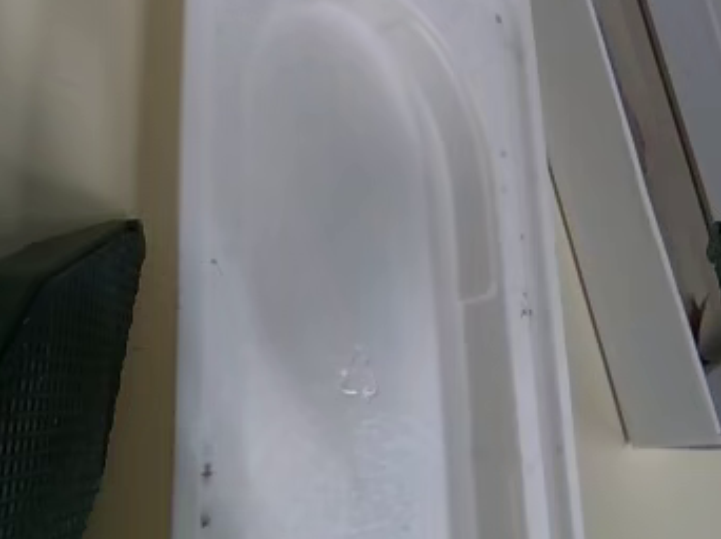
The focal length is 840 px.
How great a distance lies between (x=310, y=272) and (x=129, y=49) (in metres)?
0.043

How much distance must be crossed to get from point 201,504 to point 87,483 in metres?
0.019

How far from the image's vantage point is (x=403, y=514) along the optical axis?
0.446 ft

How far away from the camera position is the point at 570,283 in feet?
0.647

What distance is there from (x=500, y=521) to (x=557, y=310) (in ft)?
0.141

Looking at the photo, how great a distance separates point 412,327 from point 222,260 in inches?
1.75

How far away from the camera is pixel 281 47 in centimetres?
12.9

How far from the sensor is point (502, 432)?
155 millimetres

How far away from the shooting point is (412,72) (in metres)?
0.154

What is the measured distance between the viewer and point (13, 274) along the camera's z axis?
74 mm

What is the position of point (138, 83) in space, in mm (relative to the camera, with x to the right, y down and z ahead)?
(-30, -25, 109)

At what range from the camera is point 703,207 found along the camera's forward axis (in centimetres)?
26.2

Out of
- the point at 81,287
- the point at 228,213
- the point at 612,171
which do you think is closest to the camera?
the point at 81,287

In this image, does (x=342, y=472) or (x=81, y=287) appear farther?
(x=342, y=472)

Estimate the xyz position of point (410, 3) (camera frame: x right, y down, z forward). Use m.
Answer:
(0.010, -0.051, 0.154)

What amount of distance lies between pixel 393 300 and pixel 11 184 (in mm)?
68

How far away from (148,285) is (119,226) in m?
0.013

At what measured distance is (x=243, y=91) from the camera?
0.395 ft

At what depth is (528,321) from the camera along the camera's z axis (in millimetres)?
162

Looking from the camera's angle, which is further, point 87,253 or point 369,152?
point 369,152

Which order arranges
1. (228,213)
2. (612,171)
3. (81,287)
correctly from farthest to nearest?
(612,171) → (228,213) → (81,287)

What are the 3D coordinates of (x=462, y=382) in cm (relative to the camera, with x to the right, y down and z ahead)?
(1.9, 2.0, 15.2)

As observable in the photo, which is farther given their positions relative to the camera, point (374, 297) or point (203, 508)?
point (374, 297)
